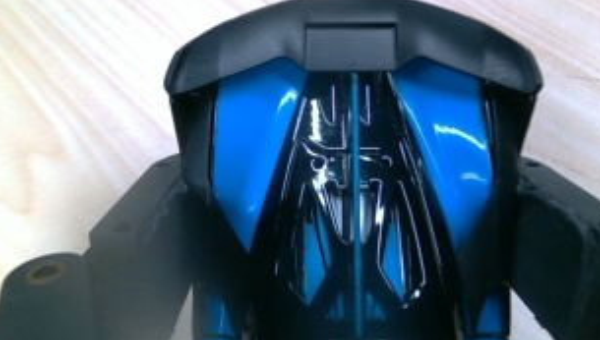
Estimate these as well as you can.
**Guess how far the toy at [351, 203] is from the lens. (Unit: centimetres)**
7.8

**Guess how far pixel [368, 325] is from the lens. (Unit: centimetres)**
7.6

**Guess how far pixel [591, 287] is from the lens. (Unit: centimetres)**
6.3

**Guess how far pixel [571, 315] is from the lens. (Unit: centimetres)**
6.6

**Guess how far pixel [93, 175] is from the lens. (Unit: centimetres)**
15.5

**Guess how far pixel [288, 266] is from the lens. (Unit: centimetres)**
7.8

